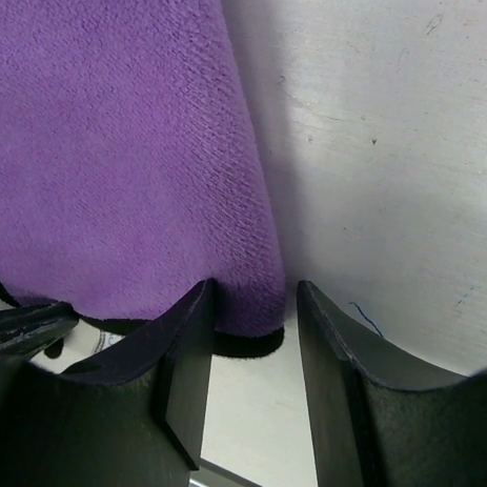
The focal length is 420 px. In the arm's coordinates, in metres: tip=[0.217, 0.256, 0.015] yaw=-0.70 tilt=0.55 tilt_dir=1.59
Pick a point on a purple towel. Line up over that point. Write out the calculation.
Purple towel: at (84, 134)
Spot straight below the gripper: (255, 290)
Offset right in the picture: about -0.060 m
Offset up in the picture: about 0.053 m
Picture right, in the arm's axes = (cos(yaw), sin(yaw)) = (cos(-0.70), sin(-0.70)) = (0.765, -0.644)
Picture up, in the arm's axes = (-sin(yaw), cos(yaw)) = (0.644, 0.765)
Move = offset right * picture right + offset up * picture up = -0.060 * (0.765, -0.644) + 0.053 * (0.644, 0.765) = (-0.012, 0.079) m
Target = tip + move = (0.217, 0.256) + (-0.012, 0.079) = (0.205, 0.335) m
Distance to move = sqrt((-0.012)^2 + 0.079^2) = 0.080 m
Lined up already (within 0.02 m)? 0.080 >= 0.02, so no
